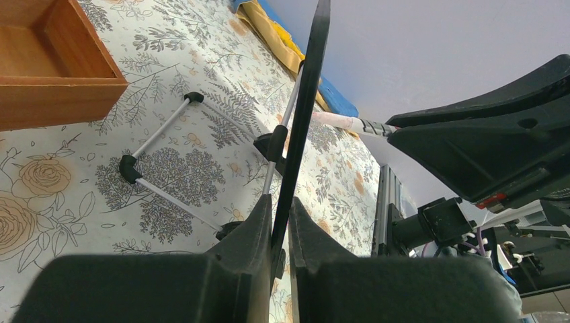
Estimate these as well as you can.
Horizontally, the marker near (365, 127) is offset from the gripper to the right.
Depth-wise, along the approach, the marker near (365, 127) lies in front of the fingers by 0.07 metres.
